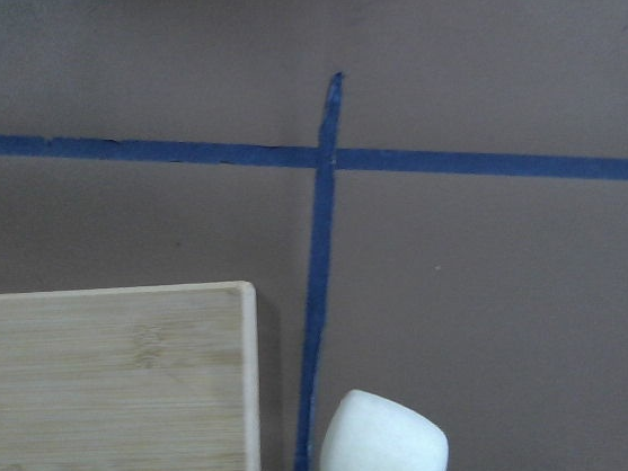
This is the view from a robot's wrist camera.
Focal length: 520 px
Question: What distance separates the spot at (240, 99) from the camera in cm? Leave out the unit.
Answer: 25.1

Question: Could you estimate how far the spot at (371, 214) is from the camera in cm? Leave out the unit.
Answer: 24.2

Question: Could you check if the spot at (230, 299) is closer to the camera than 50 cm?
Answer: yep

